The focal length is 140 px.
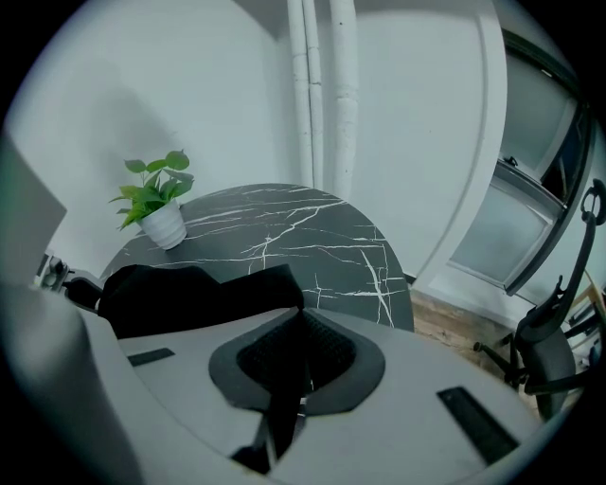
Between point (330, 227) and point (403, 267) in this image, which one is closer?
point (330, 227)

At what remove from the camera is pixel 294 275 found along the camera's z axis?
20.5 centimetres

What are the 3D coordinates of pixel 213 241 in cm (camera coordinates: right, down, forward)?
(-19.3, 0.1, 28.3)

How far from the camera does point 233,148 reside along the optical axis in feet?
1.939

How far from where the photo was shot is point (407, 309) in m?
0.146

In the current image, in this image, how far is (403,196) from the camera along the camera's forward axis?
0.589 metres

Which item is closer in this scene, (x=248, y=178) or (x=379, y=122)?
(x=379, y=122)

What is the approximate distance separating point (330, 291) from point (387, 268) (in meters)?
0.097

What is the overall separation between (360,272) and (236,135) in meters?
0.786

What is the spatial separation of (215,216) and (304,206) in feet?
0.832

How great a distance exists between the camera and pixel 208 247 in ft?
0.877

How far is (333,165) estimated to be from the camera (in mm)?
564

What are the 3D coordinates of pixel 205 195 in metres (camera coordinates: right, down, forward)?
(-0.414, -0.194, 0.534)

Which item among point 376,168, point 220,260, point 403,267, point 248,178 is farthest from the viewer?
point 403,267

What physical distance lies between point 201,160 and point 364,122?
697 millimetres

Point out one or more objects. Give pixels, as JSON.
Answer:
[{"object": "bag", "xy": [180, 290]}]

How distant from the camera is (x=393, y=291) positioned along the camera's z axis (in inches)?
6.64

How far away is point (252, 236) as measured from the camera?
28.4cm
